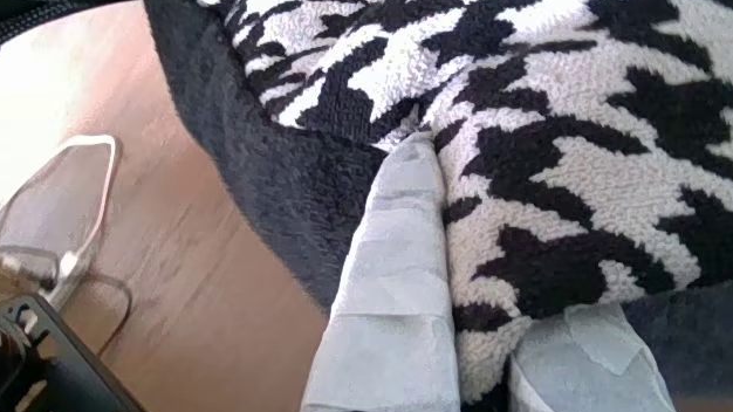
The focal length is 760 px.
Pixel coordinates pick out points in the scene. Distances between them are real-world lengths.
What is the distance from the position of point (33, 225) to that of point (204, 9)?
1.737m

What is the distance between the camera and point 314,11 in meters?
0.183

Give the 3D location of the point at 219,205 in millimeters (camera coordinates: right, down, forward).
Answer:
(-276, -1, 1423)

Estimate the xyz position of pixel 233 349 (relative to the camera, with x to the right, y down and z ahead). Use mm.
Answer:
(-218, 234, 1237)

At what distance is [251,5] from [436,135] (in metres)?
0.083

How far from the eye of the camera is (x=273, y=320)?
1.218 meters

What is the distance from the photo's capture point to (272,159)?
0.575 feet

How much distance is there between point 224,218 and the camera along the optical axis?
4.587 feet

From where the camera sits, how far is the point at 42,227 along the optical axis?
175.1 cm

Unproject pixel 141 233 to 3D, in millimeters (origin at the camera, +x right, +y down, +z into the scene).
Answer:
(-454, 55, 1527)

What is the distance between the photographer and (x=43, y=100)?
2023 mm

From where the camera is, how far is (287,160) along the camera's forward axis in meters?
0.171

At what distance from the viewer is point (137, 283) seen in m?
1.458

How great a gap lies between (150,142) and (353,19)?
154.2cm

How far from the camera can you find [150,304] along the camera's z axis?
140.5 cm

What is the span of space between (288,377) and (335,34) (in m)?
1.024
